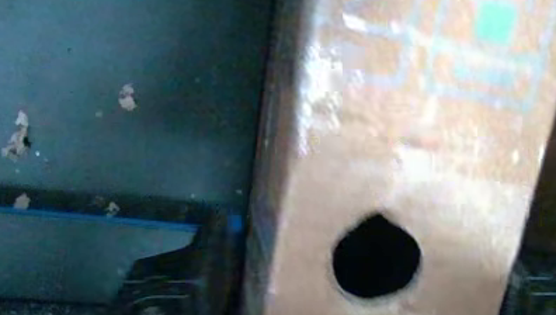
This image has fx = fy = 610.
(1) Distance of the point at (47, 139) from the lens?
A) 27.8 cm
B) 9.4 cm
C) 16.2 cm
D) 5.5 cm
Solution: A
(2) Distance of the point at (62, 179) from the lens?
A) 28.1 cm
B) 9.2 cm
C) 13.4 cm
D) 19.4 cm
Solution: A
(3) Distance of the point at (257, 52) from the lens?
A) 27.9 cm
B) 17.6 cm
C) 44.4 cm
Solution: A
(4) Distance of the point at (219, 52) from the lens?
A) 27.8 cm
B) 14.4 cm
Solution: A
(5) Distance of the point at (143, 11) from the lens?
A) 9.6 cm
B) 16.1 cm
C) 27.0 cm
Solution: C
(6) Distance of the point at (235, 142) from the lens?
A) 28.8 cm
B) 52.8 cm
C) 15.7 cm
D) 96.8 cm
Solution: A
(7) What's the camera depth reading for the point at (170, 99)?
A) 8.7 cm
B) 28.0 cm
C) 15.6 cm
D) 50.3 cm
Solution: B
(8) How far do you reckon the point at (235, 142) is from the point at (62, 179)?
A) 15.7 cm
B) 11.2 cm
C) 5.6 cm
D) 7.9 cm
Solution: D
